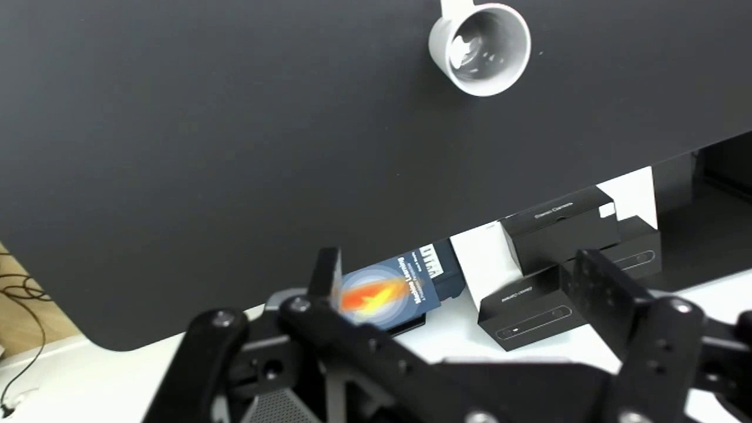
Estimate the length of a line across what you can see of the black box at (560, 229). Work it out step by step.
Real span ≈ 20.5 cm
Edge pixels: (509, 248), (614, 211)
Span in the image = √((614 - 509)² + (248 - 211)²) = 111 px
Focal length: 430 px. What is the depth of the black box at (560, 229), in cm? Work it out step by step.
Distance = focal length · real span / span in the image = 430 · 20.5 / 111 = 79.4 cm
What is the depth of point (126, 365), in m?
1.388
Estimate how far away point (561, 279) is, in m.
0.835
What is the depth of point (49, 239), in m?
0.607
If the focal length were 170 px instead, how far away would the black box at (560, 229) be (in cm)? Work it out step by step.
Distance = focal length · real span / span in the image = 170 · 20.5 / 111 = 31.4 cm
